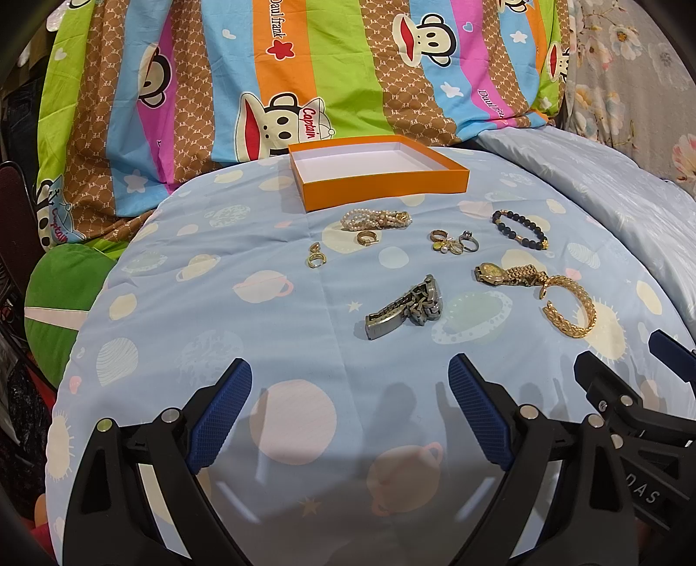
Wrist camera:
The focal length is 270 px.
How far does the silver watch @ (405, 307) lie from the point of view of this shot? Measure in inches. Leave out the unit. 6.5
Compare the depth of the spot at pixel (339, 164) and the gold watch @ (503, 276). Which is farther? spot at pixel (339, 164)
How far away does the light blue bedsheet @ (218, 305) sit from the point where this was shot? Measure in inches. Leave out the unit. 7.3
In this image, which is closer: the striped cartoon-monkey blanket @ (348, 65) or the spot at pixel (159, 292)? spot at pixel (159, 292)
